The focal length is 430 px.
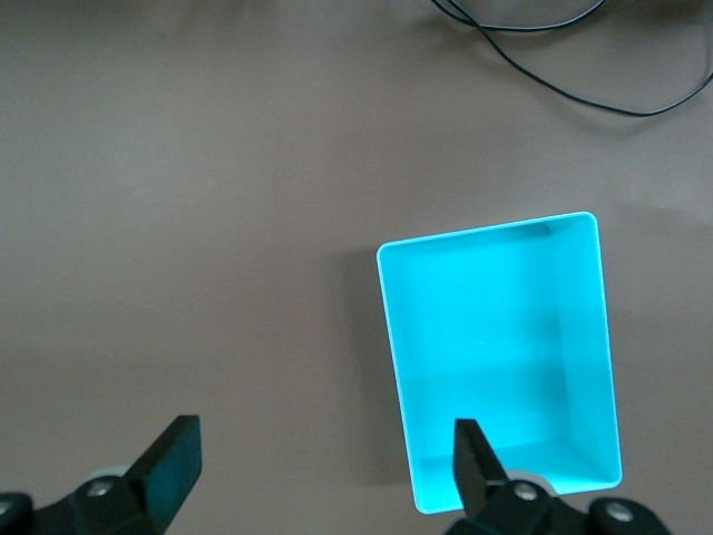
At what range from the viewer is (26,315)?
1.920ft

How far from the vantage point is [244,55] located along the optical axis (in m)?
0.551

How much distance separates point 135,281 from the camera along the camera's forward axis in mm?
580

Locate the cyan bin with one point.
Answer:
(398, 367)

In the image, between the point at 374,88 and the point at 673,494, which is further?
the point at 673,494

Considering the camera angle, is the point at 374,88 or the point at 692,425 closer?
the point at 374,88

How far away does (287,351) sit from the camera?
58.8 cm

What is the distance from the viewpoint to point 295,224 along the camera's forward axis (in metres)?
0.571

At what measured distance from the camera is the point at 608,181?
56.3 cm

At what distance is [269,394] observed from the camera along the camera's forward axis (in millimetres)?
594

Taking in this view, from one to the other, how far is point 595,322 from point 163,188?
56.5 cm

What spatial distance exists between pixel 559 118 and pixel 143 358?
0.643 m

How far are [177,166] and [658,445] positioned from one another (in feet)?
2.499

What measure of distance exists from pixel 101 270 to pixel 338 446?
0.403m

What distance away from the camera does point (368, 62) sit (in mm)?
551

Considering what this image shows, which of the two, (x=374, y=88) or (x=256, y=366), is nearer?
(x=374, y=88)

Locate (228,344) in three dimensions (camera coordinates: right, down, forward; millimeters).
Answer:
(-178, 103, 587)

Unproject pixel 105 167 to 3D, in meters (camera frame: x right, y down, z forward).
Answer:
(-0.336, -0.134, 0.566)
